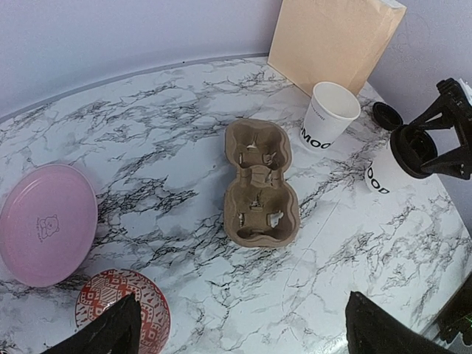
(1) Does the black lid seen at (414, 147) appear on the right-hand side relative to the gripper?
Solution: Yes.
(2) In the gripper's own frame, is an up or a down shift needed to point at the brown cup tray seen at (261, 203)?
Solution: Down.
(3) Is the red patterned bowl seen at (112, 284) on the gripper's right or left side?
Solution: Left.
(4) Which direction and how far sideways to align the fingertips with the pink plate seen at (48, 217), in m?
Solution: Left by 0.307 metres.
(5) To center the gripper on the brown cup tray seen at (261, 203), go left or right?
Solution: Right.
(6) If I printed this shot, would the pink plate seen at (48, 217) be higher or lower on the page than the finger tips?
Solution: Higher.
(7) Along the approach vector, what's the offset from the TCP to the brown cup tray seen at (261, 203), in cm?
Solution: 27.0 centimetres.
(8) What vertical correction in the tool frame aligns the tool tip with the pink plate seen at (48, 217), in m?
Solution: Down by 0.094 metres.
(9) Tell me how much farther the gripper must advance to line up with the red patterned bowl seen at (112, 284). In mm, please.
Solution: 129 millimetres.
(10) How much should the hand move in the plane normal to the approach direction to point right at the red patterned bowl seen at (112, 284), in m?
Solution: Left by 0.164 metres and down by 0.144 metres.
